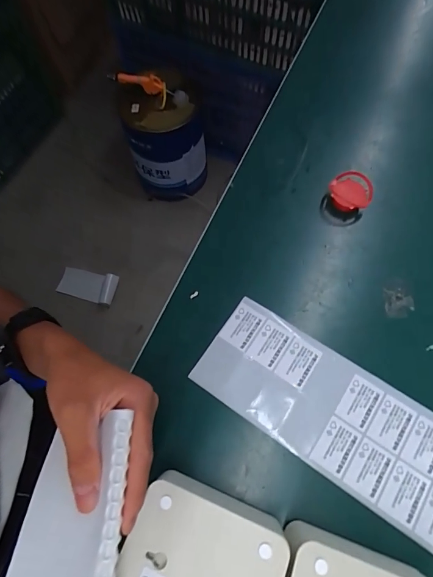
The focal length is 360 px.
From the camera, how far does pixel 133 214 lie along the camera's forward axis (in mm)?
1205

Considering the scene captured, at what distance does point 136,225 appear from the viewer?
1192mm

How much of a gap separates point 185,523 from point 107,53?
1244 mm

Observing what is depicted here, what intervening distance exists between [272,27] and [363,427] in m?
0.881

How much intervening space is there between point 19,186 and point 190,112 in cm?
63.2

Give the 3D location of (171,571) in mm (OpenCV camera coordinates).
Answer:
(-29, 182, 230)

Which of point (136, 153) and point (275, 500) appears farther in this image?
point (136, 153)

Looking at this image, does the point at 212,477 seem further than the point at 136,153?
No

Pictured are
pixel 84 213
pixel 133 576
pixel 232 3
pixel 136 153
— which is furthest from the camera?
pixel 84 213

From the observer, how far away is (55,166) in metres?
1.213

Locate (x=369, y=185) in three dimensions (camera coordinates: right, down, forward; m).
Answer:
(0.156, -0.105, 0.363)

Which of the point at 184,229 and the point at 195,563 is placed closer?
the point at 195,563

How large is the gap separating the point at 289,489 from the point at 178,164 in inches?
37.22

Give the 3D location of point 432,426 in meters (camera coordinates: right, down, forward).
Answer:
(0.183, 0.116, 0.302)

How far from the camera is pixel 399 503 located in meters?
0.283

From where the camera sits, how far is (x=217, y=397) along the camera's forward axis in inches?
12.59

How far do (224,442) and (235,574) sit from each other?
0.094 metres

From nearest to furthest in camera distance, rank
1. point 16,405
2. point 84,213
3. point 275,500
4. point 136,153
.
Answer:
point 275,500 < point 16,405 < point 136,153 < point 84,213

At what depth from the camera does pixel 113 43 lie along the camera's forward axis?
3.445ft

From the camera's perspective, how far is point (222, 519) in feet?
0.785

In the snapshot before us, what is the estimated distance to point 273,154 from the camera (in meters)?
0.422

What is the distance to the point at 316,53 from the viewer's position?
22.80 inches
